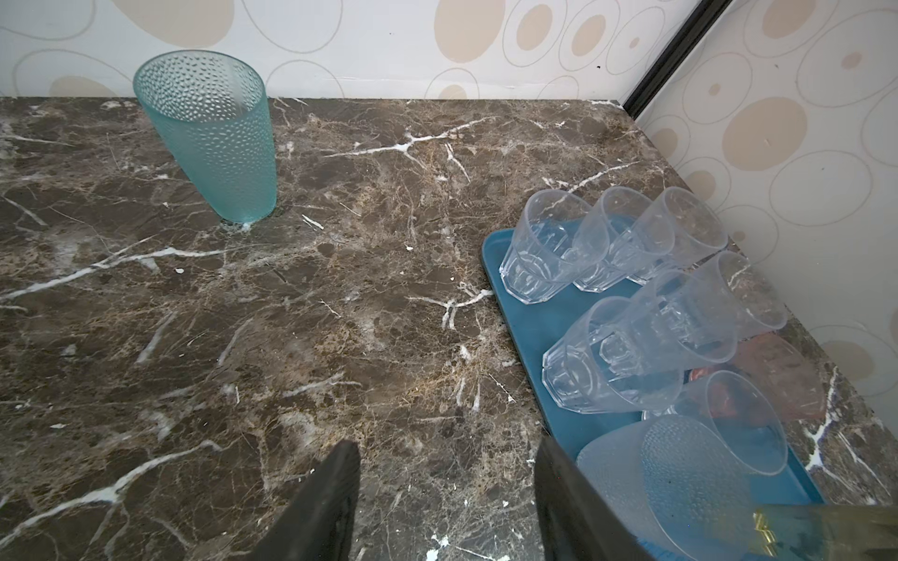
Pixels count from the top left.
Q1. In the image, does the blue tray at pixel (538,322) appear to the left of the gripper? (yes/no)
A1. No.

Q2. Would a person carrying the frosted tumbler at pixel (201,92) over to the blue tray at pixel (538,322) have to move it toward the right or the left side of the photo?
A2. right

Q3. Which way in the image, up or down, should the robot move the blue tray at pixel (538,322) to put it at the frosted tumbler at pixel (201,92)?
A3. up

